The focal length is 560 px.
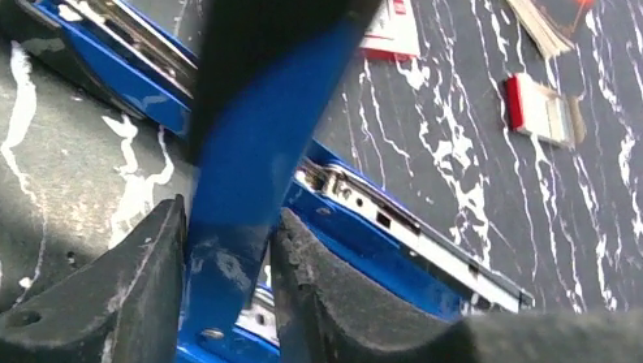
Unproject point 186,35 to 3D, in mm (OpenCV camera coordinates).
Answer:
(-57, -61, 228)

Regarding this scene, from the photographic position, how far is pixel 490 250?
35.4 centimetres

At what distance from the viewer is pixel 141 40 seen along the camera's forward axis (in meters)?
0.19

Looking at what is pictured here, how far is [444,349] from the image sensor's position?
0.140 feet

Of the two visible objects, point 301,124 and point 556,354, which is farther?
point 301,124

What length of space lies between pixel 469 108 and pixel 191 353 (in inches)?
9.81

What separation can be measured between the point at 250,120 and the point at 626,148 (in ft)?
1.74

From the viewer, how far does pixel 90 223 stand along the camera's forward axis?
18.4 cm

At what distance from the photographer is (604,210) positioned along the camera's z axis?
1.580 ft

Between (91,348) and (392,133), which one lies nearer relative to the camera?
(91,348)

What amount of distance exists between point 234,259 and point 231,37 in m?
0.07

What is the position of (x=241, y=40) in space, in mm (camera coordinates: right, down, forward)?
(-12, -20, 80)

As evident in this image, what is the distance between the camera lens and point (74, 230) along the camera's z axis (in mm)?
180

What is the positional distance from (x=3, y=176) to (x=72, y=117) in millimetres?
32

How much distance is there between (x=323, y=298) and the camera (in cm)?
9.1

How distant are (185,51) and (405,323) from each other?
0.15 m

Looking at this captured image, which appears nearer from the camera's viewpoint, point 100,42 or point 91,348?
point 91,348

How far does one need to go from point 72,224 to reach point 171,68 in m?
0.06

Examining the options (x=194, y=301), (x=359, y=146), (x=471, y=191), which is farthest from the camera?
(x=471, y=191)

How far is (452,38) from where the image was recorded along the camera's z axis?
0.38m

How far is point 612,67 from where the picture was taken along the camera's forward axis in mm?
569

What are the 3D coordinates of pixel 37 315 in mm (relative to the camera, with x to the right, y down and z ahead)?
(-39, 19, 74)

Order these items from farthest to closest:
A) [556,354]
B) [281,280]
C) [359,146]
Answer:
[359,146]
[281,280]
[556,354]
